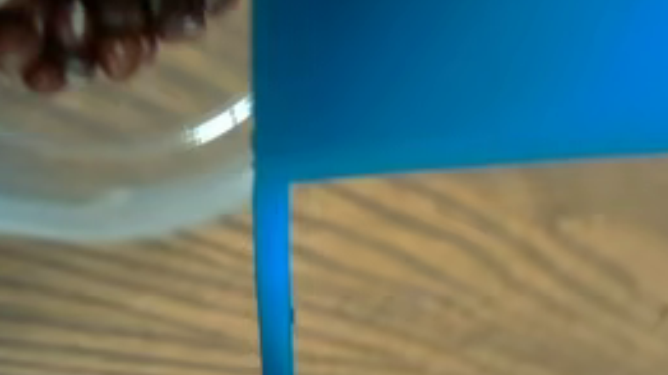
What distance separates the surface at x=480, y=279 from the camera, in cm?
27.5 centimeters.
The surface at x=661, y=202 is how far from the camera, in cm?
31.1 centimeters.
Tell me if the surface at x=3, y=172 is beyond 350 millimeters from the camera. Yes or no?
No.
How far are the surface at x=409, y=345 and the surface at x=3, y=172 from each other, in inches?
5.8 inches.
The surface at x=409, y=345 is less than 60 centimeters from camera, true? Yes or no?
Yes.
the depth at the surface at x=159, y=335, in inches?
8.4 inches.
